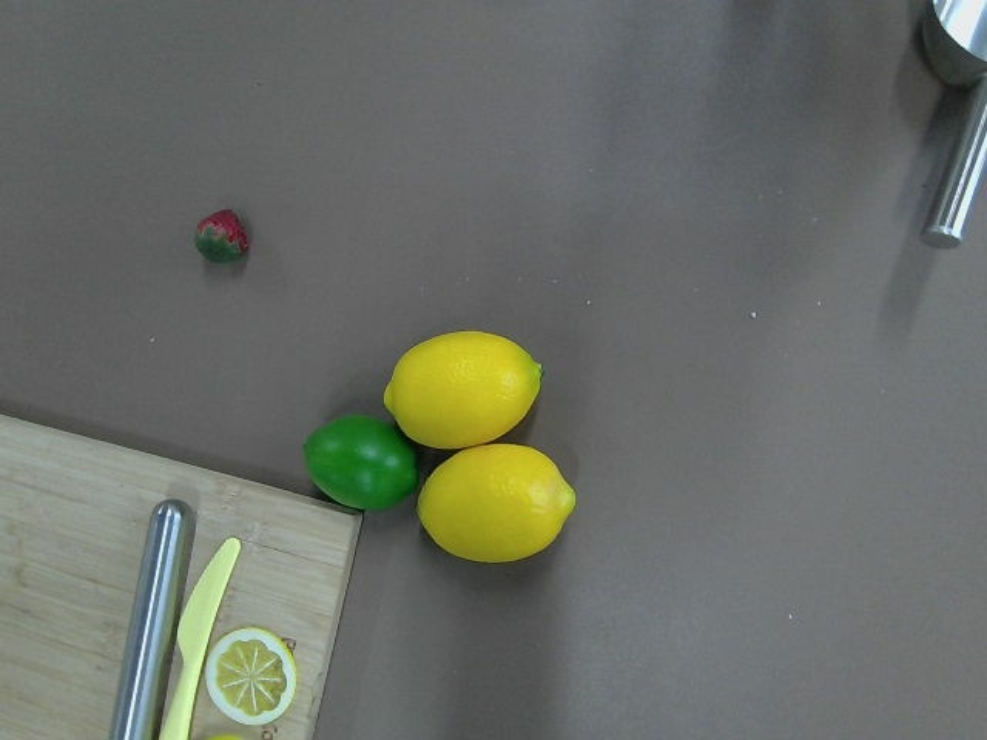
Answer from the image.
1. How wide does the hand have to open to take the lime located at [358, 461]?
Just about 0.065 m.
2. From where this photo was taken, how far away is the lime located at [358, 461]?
Roughly 0.407 m from the viewpoint.
